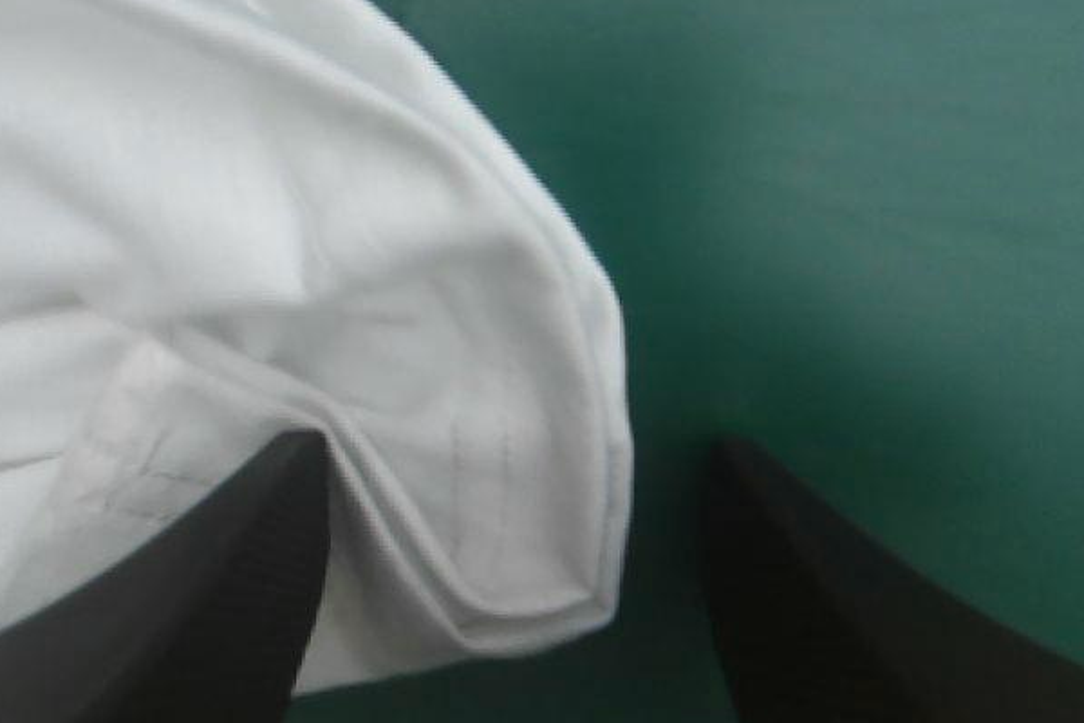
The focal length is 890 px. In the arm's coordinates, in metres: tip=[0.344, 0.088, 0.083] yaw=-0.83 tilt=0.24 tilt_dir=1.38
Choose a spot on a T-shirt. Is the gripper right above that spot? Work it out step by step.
T-shirt: at (508, 557)
Going straight down, the gripper lands at: (515, 496)
Gap right in the picture ≈ 0.000 m
Gap up in the picture ≈ -0.007 m
Picture right, in the arm's axes = (cos(yaw), sin(yaw)) = (cos(-0.83), sin(-0.83)) = (0.675, -0.738)
Picture up, in the arm's axes = (-sin(yaw), cos(yaw)) = (0.738, 0.675)
Move = gap right · picture right + gap up · picture up = 0.000 · (0.675, -0.738) + (-0.007) · (0.738, 0.675) = (-0.005, -0.005) m
Goal = tip + move = (0.344, 0.088) + (-0.005, -0.005) = (0.339, 0.083) m
Distance to move = √((-0.005)² + (-0.005)²) = 0.007 m
Lined up (within 0.02 m)? 0.007 < 0.02, so yes
